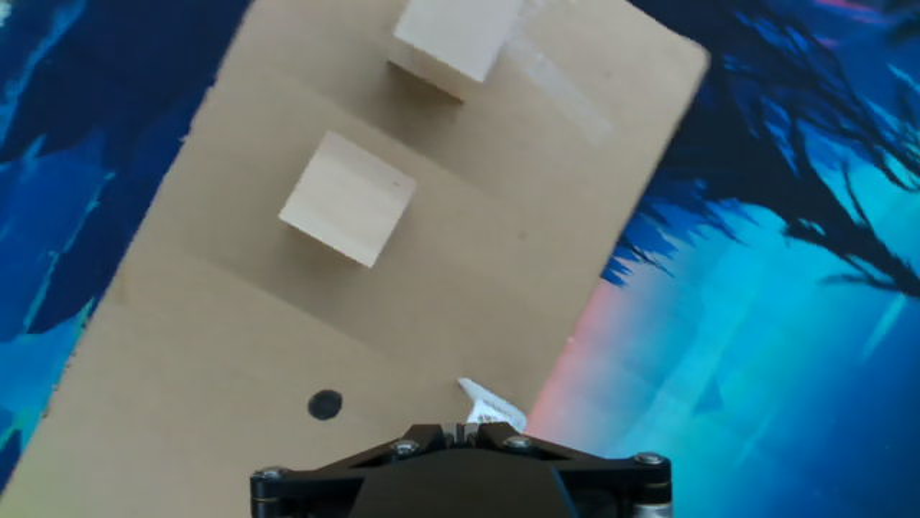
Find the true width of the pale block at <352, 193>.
5.9 centimetres, roughly.
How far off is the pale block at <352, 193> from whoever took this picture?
Looks like 37.8 centimetres.
